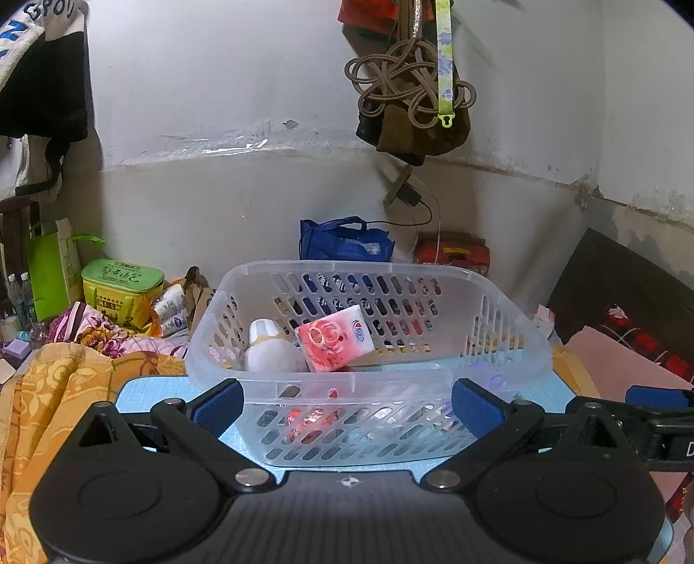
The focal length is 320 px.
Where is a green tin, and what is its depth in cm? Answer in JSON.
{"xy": [121, 290], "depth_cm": 77.6}
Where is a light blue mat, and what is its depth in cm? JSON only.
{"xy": [143, 390], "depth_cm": 31.7}
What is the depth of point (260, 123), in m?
0.776
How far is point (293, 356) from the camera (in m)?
0.299
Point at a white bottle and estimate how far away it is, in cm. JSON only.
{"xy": [269, 352], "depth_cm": 29.0}
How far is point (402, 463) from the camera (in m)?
0.274
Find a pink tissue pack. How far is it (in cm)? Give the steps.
Location: (334, 339)
Opposite edges: (303, 353), (368, 330)
Size in pixels = sqrt((368 - 303)^2 + (353 - 330)^2) = 69 px
Actual size: about 7.2 cm
Depth = focal length * actual size / size in pixels = 320 * 7.2 / 69 = 33.4 cm
